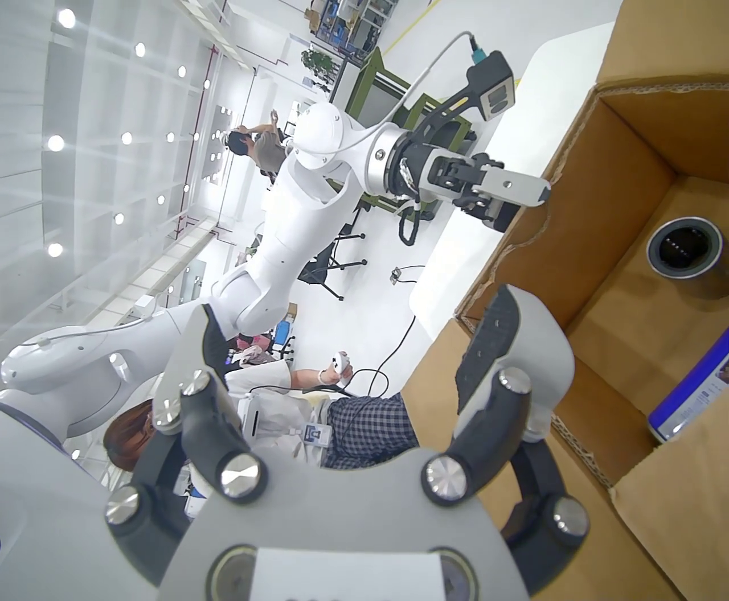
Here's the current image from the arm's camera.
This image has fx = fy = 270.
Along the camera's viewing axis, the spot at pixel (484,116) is 10.9 in out.
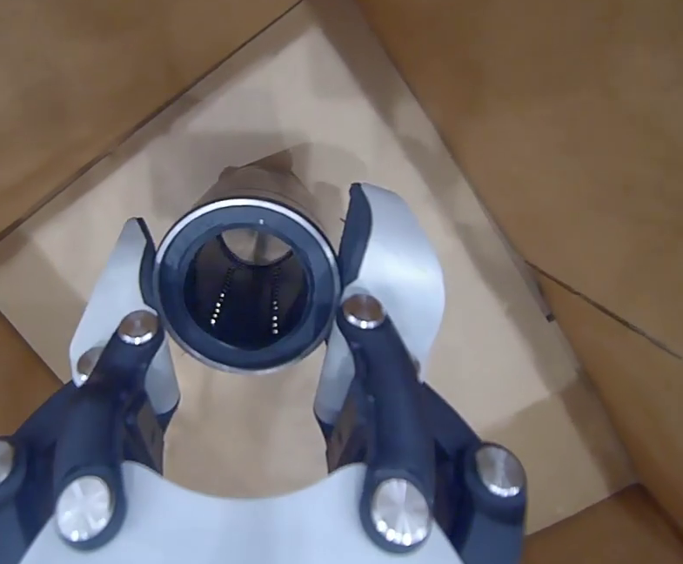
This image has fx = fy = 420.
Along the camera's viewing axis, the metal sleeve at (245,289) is 5.4 in out.
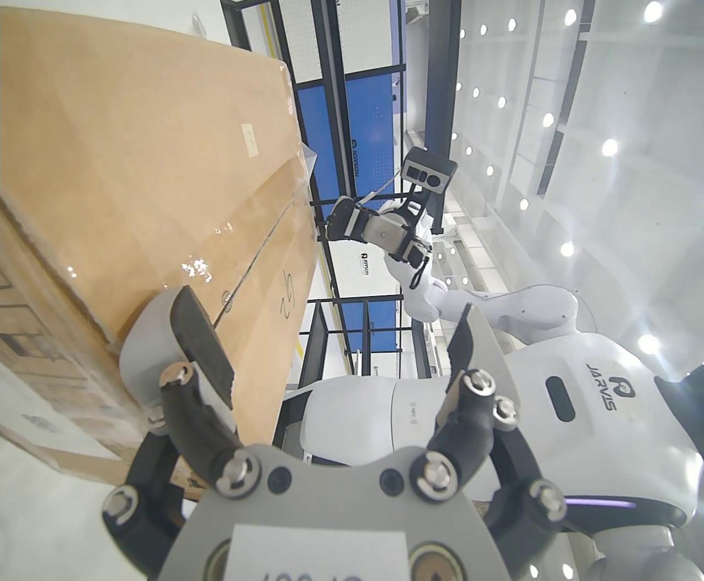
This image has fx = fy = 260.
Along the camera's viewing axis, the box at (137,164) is 3.6 in out.
